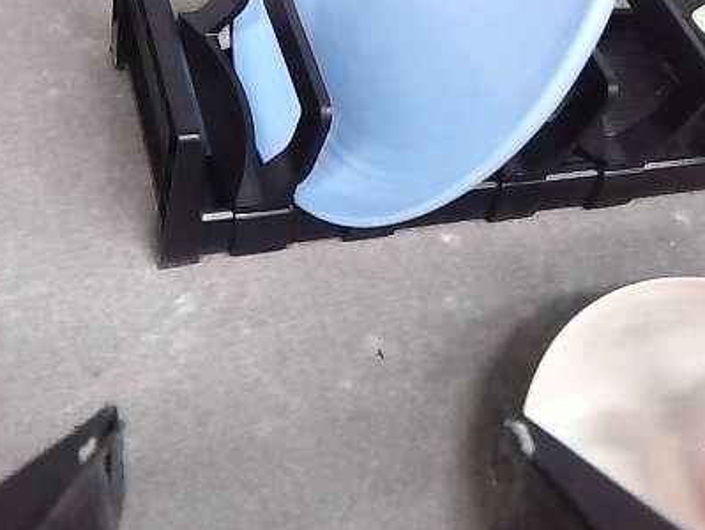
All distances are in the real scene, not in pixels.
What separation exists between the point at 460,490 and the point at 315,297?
3.67 inches

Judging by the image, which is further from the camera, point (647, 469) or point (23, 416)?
point (647, 469)

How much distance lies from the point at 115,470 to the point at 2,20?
31.4 cm

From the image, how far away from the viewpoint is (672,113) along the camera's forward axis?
37.0 cm

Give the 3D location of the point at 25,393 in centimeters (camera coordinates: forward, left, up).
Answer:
(27.8, 11.5, -4.5)

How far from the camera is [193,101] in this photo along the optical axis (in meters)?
0.268

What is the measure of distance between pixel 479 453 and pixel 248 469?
0.090m

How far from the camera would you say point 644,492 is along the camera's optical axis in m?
0.323

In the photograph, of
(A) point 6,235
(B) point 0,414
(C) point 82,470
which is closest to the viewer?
(C) point 82,470

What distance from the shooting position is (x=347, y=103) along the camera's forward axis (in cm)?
33.4

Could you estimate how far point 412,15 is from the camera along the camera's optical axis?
31.0 centimetres

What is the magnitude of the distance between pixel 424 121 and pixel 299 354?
0.102 meters

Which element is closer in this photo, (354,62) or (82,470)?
(82,470)

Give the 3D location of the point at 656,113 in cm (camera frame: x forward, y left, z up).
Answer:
(37.7, -13.9, 7.0)

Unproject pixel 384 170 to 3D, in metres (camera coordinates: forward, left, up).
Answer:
(0.310, -0.012, 0.037)

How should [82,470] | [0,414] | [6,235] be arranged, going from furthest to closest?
[6,235] → [0,414] → [82,470]

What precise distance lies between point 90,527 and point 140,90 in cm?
26.7

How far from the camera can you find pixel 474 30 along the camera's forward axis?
0.924 ft

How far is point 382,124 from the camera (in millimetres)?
320

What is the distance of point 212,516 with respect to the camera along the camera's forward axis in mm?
276

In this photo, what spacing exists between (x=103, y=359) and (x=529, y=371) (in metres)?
0.172

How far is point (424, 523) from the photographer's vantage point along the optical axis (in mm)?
295
